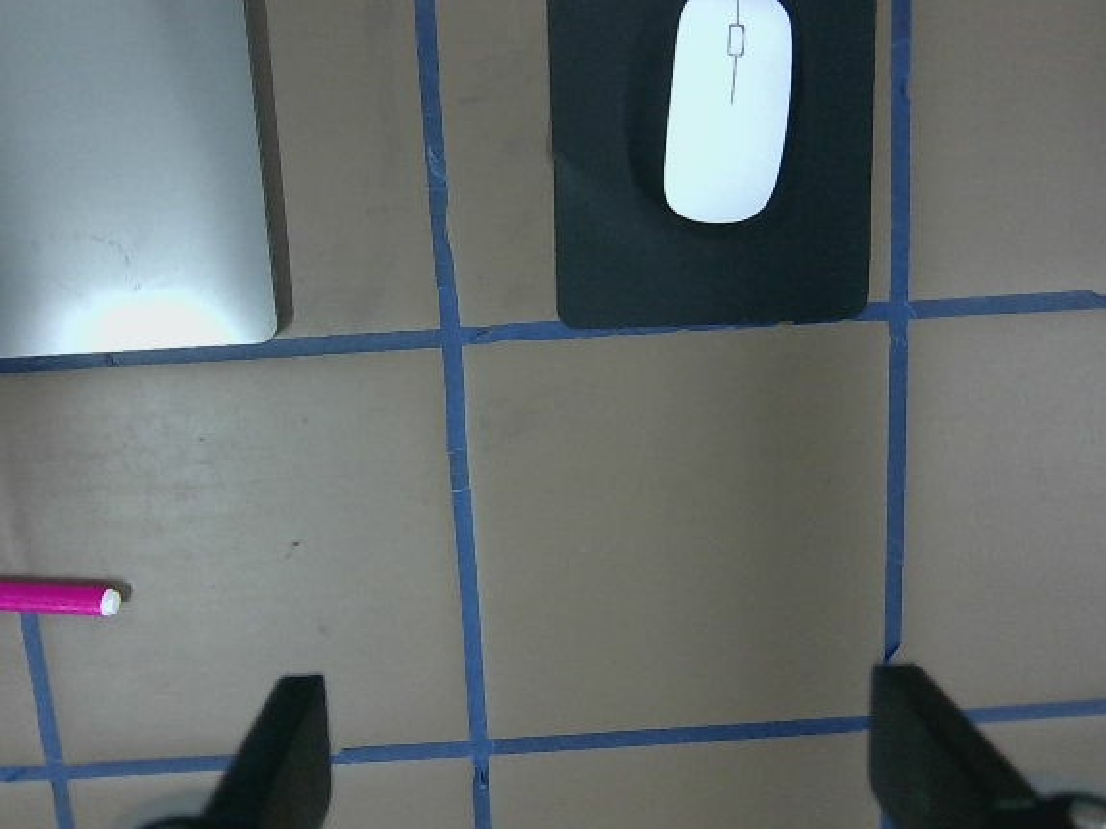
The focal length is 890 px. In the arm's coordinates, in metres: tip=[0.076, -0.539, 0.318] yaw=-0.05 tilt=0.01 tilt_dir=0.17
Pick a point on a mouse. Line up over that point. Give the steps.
Mouse: pixel (726, 131)
Going straight down, the gripper lands at: (546, 409)
Error right in the picture: about 0.091 m
Error up in the picture: about 0.140 m
Picture right, in the arm's axes = (cos(yaw), sin(yaw)) = (cos(-0.05), sin(-0.05)) = (0.999, -0.050)
Picture up, in the arm's axes = (-sin(yaw), cos(yaw)) = (0.050, 0.999)
Move = error right * picture right + error up * picture up = 0.091 * (0.999, -0.050) + 0.140 * (0.050, 0.999) = (0.098, 0.135) m
New position = tip + move = (0.076, -0.539) + (0.098, 0.135) = (0.174, -0.404) m
Distance to move = sqrt(0.098^2 + 0.135^2) = 0.167 m
Lined up before the move (within 0.02 m)? 0.167 >= 0.02, so no
